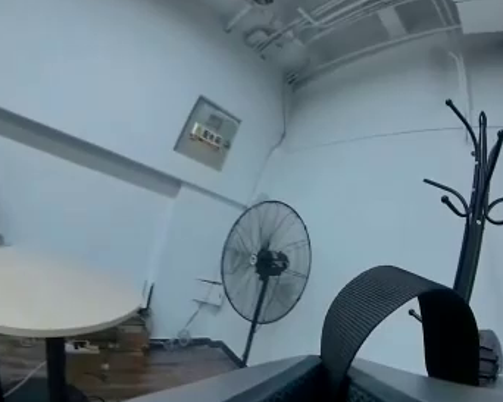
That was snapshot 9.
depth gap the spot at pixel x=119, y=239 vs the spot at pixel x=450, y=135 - 849 mm.
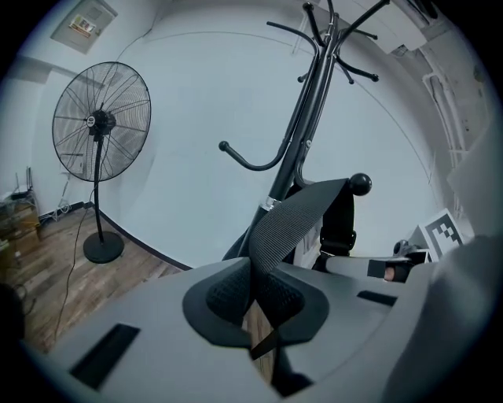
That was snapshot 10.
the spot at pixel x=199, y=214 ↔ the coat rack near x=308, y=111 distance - 851 mm.
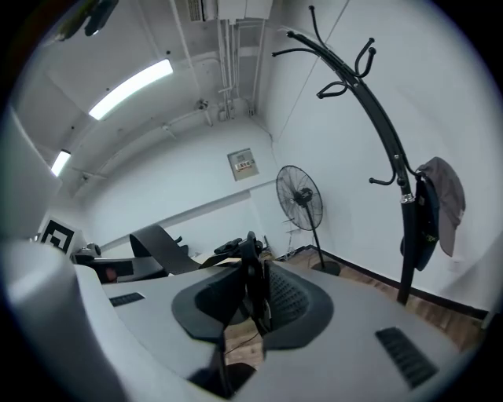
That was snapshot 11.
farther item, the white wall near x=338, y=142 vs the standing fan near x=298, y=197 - The standing fan.
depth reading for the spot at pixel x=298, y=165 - 1758 mm.
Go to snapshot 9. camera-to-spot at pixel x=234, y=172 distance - 2395 mm.
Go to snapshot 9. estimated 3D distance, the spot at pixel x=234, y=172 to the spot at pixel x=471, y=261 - 2185 mm.
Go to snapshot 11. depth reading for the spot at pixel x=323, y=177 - 1323 mm.
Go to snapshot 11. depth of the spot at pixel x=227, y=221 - 2282 mm.
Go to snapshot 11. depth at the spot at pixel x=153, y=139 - 2029 mm.
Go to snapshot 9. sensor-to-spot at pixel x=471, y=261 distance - 393 mm.
